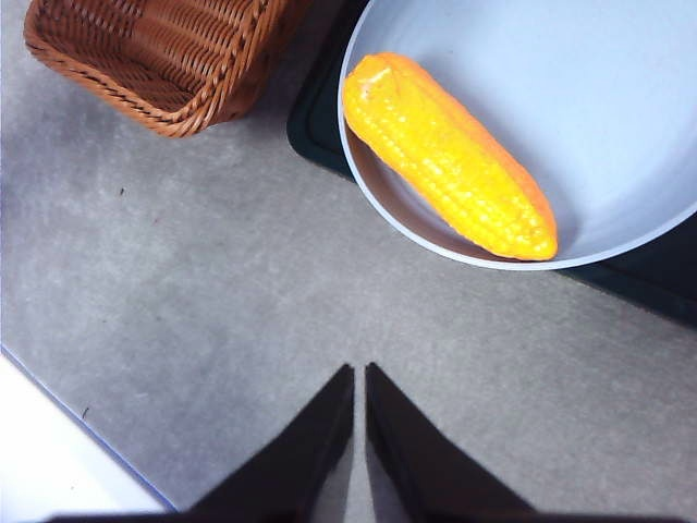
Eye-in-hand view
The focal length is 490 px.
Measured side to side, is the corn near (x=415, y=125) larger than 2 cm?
Yep.
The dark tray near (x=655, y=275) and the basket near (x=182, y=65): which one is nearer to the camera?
dark tray
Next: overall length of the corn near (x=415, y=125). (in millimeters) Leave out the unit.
130
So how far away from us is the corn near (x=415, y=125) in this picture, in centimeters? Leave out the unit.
23.3
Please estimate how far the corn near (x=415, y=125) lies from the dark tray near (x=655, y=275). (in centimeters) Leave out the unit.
13.0
